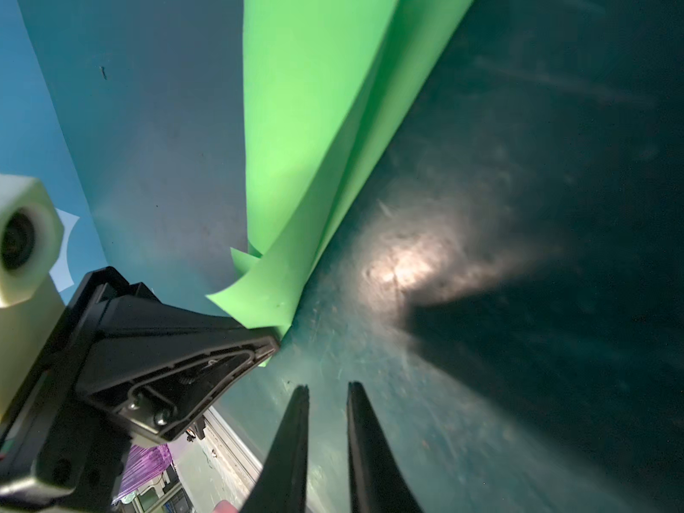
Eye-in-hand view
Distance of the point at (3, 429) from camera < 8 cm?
No
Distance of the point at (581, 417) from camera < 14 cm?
Yes
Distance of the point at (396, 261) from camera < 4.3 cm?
No
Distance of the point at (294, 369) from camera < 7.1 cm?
No
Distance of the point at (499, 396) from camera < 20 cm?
Yes
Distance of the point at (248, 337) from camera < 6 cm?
No
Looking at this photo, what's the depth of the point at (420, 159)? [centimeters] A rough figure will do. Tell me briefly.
8 cm or so.
